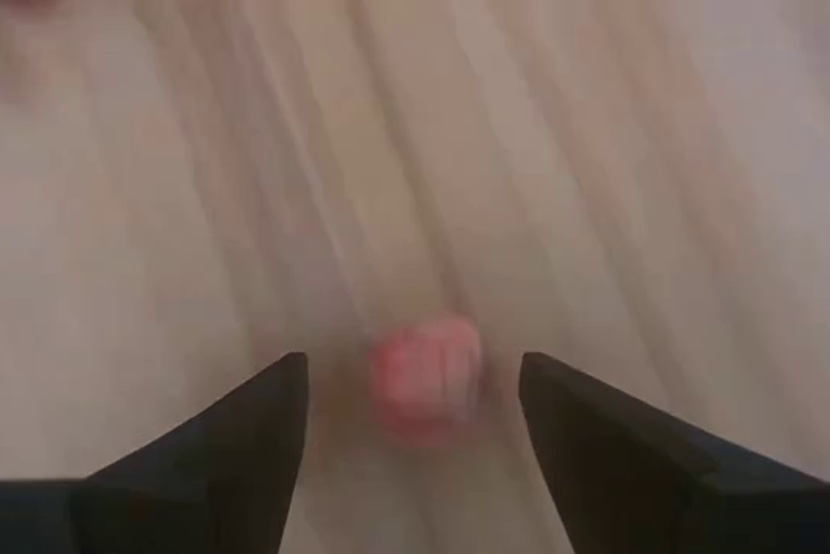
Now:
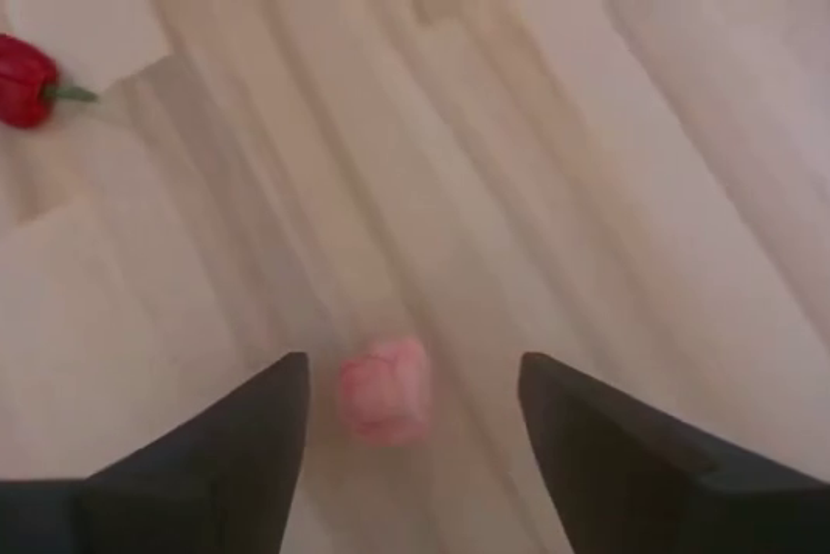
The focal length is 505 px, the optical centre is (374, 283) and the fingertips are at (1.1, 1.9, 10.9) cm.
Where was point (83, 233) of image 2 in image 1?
[71, 140]
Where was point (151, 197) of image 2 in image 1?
[154, 107]
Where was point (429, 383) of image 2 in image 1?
[479, 373]
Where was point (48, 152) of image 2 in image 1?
[39, 38]
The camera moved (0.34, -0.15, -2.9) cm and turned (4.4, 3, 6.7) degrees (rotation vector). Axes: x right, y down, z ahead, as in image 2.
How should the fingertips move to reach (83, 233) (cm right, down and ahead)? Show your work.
In image 1: (71, 140)
Lens distortion: small
With the camera's turn undone = (71, 140) rotated by (-4.4, -3, -6.7) degrees = (26, 215)
Parallax in x = 26 − 83 = -57 px
Pixels from centre = 26 − 374 = -348 px
Depth = (focal length × move right − pixels from centre × move ahead) / parallax = (505 × 0.34 − (-348) × (-2.9)) / (-57) = (171.7 − 1009.2) / (-57) = -837.5 / (-57) = 14.7 cm
Right of the camera = (x − centre x) × depth / focal length = (83 − 374) × 14.7 / 505 = -8.5 cm
Down from the camera = (y − centre y) × depth / focal length = (233 − 283) × 14.7 / 505 = -1.5 cm
From the fingertips = (right, down, depth) − fingertips = (-8.5, -1.5, 14.7) − (1.1, 1.9, 10.9) = (-9.6, -3.4, 3.8) cm
Would closing now pinch that exact spot? no
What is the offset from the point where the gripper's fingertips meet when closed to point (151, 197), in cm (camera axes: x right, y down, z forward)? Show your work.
In image 1: (154, 107)
Lens distortion: small
With the camera's turn undone = (154, 107) rotated by (-4.4, -3, -6.7) degrees = (110, 174)
Parallax in x = 110 − 151 = -41 px
Pixels from centre = 110 − 374 = -264 px
Depth = (focal length × move right − pixels from centre × move ahead) / parallax = (505 × 0.34 − (-264) × (-2.9)) / (-41) = (171.7 − 765.6) / (-41) = -593.9 / (-41) = 14.5 cm
Right of the camera = (x − centre x) × depth / focal length = (151 − 374) × 14.5 / 505 = -6.4 cm
Down from the camera = (y − centre y) × depth / focal length = (197 − 283) × 14.5 / 505 = -2.5 cm
From the fingertips = (right, down, depth) − fingertips = (-6.4, -2.5, 14.5) − (1.1, 1.9, 10.9) = (-7.5, -4.4, 3.6) cm
Would closing now pinch that exact spot? no
